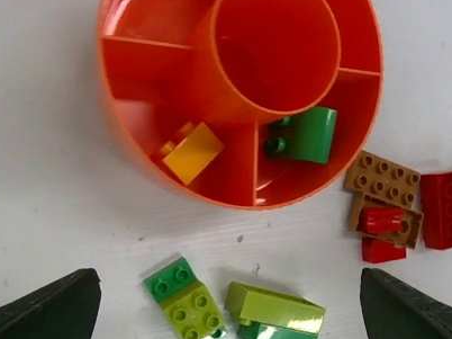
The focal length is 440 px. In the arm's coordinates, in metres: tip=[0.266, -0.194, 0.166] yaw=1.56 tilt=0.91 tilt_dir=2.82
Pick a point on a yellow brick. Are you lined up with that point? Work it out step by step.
Yellow brick: at (197, 151)
Going straight down, the gripper lands at: (150, 246)
Error right in the picture ≈ 0.016 m
Error up in the picture ≈ 0.055 m
Picture right, in the arm's axes = (cos(yaw), sin(yaw)) = (cos(1.56), sin(1.56)) = (0.011, 1.000)
Picture up, in the arm's axes = (-sin(yaw), cos(yaw)) = (-1.000, 0.011)
Move = error right × picture right + error up × picture up = 0.016 × (0.011, 1.000) + 0.055 × (-1.000, 0.011) = (-0.055, 0.017) m
New position = tip + move = (0.266, -0.194) + (-0.055, 0.017) = (0.211, -0.177) m
Length of the move = √((-0.055)² + 0.017²) = 0.058 m
Lined up (within 0.02 m)? 0.058 ≥ 0.02, so no
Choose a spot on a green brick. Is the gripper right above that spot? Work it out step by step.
Green brick: at (177, 275)
Going straight down, the gripper lands at: (150, 246)
Error right in the picture ≈ 0.015 m
Error up in the picture ≈ -0.019 m
Picture right, in the arm's axes = (cos(yaw), sin(yaw)) = (cos(1.56), sin(1.56)) = (0.011, 1.000)
Picture up, in the arm's axes = (-sin(yaw), cos(yaw)) = (-1.000, 0.011)
Move = error right × picture right + error up × picture up = 0.015 × (0.011, 1.000) + (-0.019) × (-1.000, 0.011) = (0.019, 0.015) m
New position = tip + move = (0.266, -0.194) + (0.019, 0.015) = (0.285, -0.179) m
Length of the move = √(0.019² + 0.015²) = 0.024 m
Lined up (within 0.02 m)? 0.024 ≥ 0.02, so no
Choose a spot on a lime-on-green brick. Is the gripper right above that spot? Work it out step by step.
Lime-on-green brick: at (191, 311)
Going straight down, the gripper lands at: (150, 246)
Error right in the picture ≈ 0.021 m
Error up in the picture ≈ -0.041 m
Picture right, in the arm's axes = (cos(yaw), sin(yaw)) = (cos(1.56), sin(1.56)) = (0.011, 1.000)
Picture up, in the arm's axes = (-sin(yaw), cos(yaw)) = (-1.000, 0.011)
Move = error right × picture right + error up × picture up = 0.021 × (0.011, 1.000) + (-0.041) × (-1.000, 0.011) = (0.041, 0.021) m
New position = tip + move = (0.266, -0.194) + (0.041, 0.021) = (0.307, -0.173) m
Length of the move = √(0.041² + 0.021²) = 0.046 m
Lined up (within 0.02 m)? 0.046 ≥ 0.02, so no
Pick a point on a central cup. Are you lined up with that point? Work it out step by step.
Central cup: at (264, 63)
Going straight down, the gripper lands at: (150, 246)
Error right in the picture ≈ 0.061 m
Error up in the picture ≈ 0.112 m
Picture right, in the arm's axes = (cos(yaw), sin(yaw)) = (cos(1.56), sin(1.56)) = (0.011, 1.000)
Picture up, in the arm's axes = (-sin(yaw), cos(yaw)) = (-1.000, 0.011)
Move = error right × picture right + error up × picture up = 0.061 × (0.011, 1.000) + 0.112 × (-1.000, 0.011) = (-0.111, 0.062) m
New position = tip + move = (0.266, -0.194) + (-0.111, 0.062) = (0.155, -0.132) m
Length of the move = √((-0.111)² + 0.062²) = 0.127 m
Lined up (within 0.02 m)? 0.127 ≥ 0.02, so no
